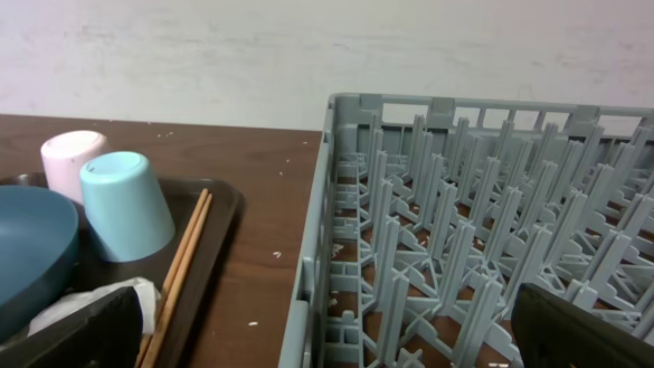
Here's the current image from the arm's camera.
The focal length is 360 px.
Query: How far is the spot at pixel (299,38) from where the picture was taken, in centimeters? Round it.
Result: 54 centimeters
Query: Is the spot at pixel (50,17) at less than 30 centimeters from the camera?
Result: no
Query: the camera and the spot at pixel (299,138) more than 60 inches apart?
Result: no
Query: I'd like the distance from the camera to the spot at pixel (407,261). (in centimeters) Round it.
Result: 33 centimeters
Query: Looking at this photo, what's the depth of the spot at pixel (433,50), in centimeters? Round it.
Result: 53 centimeters
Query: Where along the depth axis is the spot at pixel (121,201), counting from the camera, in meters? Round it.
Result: 0.31 meters
